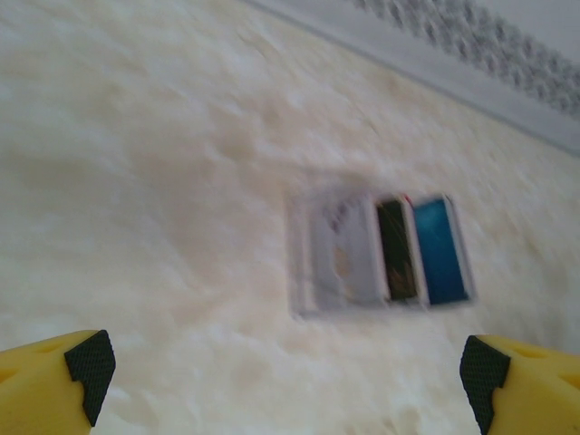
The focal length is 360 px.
[request] Which one is more distant from the lens: the spot at pixel x=315, y=378 or the spot at pixel x=56, y=280?
[reply] spot at pixel x=315, y=378
[request] How far away does the spot at pixel x=546, y=311 sit from the point where this was shot, in mm? Leave out the unit.
[reply] 430
[request] I need the actual distance from the spot at pixel x=315, y=378 to the spot at pixel x=546, y=311, not the on-screen one. Give it in mm. Leave out the unit.
[reply] 336
[request] Camera distance of the spot at pixel x=197, y=349, in mm? Leave out the unit.
[reply] 243
[request] How far does the spot at pixel x=378, y=420 lie from the point of view of this shot, in mm? Leave out the unit.
[reply] 280
[request] is the spot at pixel x=108, y=23 closer than 100 millimetres to the camera
Answer yes or no.
[reply] No
